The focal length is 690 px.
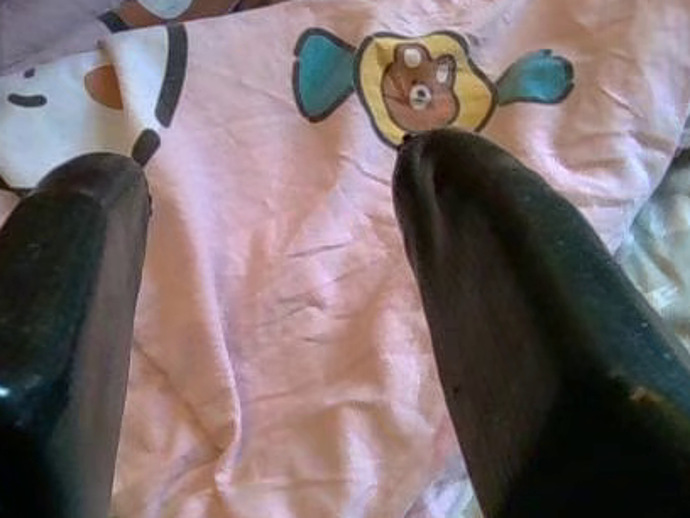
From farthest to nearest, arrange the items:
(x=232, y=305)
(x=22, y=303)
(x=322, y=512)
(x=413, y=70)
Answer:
(x=413, y=70), (x=232, y=305), (x=322, y=512), (x=22, y=303)

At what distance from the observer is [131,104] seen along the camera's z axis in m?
0.311

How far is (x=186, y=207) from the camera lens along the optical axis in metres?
0.306

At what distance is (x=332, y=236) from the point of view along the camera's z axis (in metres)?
0.321

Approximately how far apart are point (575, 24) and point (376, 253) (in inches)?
6.14

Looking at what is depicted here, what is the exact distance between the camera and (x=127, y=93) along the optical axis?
1.023ft

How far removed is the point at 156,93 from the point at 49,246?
10.78 inches

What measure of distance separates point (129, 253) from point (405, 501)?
8.55 inches

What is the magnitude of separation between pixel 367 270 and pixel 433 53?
0.406 feet

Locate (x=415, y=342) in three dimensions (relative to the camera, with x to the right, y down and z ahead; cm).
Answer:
(2.8, 3.6, 29.2)

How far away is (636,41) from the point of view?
32.9 cm

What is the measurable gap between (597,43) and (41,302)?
334 millimetres

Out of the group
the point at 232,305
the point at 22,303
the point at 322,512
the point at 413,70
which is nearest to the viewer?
the point at 22,303

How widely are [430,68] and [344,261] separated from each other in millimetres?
114

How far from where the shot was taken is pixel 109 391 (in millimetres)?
72

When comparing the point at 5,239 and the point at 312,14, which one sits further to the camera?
the point at 312,14

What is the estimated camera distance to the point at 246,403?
29.2 centimetres

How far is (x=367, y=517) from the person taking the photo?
266 mm

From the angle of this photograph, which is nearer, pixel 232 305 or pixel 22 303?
pixel 22 303

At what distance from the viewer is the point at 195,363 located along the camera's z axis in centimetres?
29.5

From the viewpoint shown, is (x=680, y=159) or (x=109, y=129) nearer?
(x=109, y=129)

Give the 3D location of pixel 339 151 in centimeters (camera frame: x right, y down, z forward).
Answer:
(-0.4, -5.3, 33.6)

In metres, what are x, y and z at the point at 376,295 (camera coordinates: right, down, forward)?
(0.013, 0.016, 0.306)
